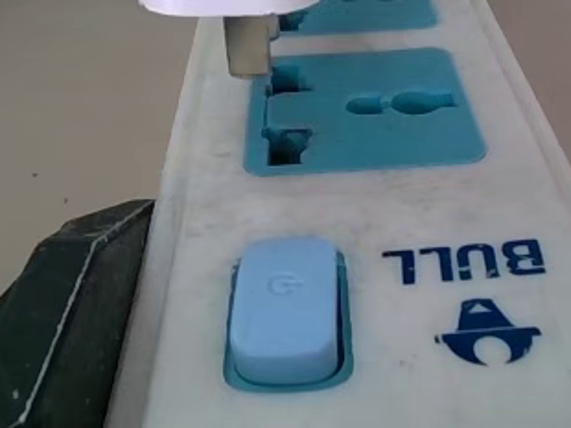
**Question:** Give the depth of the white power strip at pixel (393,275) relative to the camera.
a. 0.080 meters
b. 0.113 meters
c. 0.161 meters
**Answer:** a

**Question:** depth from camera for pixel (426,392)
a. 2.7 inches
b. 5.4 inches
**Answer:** a

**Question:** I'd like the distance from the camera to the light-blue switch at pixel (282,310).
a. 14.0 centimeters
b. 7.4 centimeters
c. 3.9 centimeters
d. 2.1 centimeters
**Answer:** b

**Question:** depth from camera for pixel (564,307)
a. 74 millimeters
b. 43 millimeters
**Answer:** a

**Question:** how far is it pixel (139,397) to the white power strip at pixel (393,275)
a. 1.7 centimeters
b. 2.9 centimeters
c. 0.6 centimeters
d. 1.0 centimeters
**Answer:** b

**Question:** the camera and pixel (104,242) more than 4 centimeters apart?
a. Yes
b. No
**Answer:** a

